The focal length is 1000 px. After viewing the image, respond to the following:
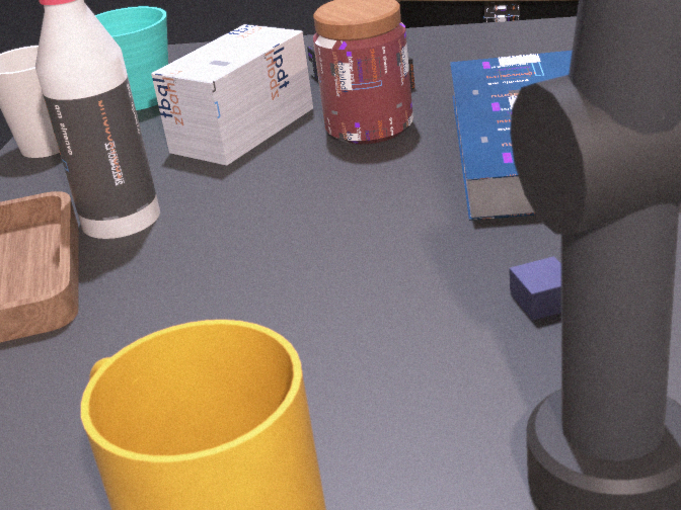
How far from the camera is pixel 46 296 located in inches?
23.95

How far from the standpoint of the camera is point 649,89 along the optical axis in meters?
0.32

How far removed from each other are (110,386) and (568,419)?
193 millimetres

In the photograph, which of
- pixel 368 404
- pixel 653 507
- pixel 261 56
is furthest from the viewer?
pixel 261 56

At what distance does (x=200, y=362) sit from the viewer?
0.43 meters

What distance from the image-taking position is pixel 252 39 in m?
0.83

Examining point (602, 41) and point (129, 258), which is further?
point (129, 258)

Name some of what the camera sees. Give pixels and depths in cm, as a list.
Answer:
- mug (202, 411): 44.7 cm
- jar (363, 70): 75.7 cm
- block (537, 287): 56.2 cm

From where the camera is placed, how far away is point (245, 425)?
17.78 inches

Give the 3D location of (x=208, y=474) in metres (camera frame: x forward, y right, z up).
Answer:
(0.357, -0.047, -0.079)

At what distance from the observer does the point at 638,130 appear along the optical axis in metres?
0.34

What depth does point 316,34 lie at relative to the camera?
77.7cm

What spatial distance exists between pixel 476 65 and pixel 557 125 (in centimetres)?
50.0

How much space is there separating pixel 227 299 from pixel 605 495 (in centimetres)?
29.0

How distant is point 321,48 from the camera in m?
0.76

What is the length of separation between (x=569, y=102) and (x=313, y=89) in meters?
0.59

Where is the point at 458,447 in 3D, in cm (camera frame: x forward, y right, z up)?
(48.6, 5.8, -9.4)

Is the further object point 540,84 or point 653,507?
point 653,507
